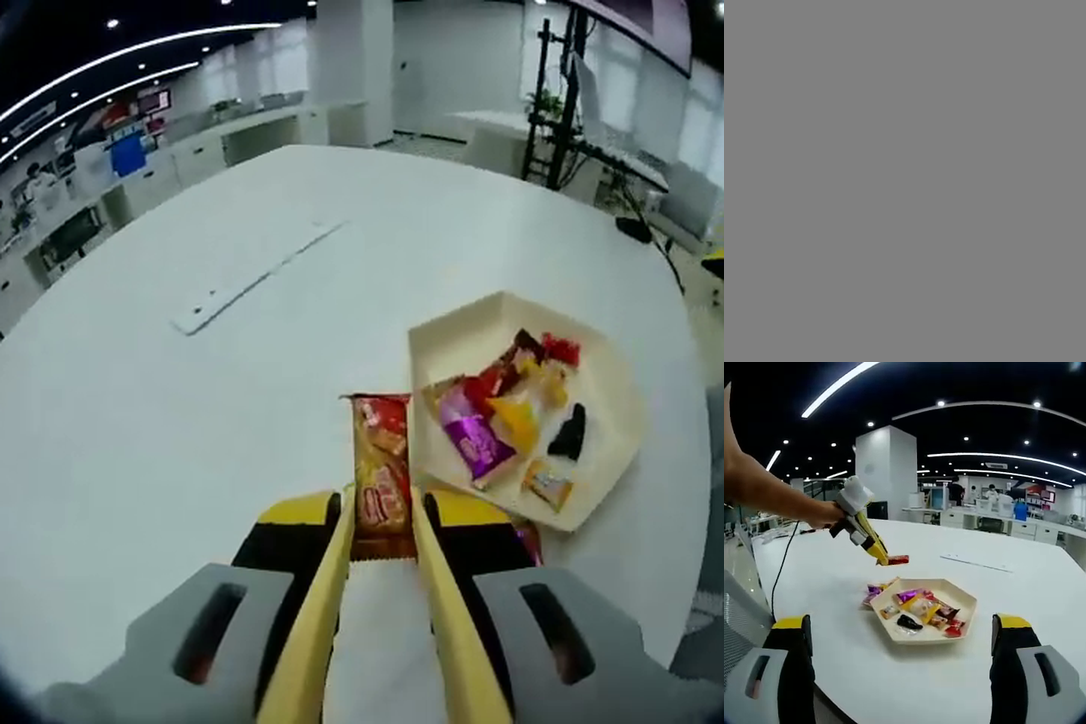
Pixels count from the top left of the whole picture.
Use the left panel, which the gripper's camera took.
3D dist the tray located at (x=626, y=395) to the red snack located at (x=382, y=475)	229 mm.
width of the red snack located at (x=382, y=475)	23 mm.
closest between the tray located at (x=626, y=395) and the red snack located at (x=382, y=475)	The red snack.
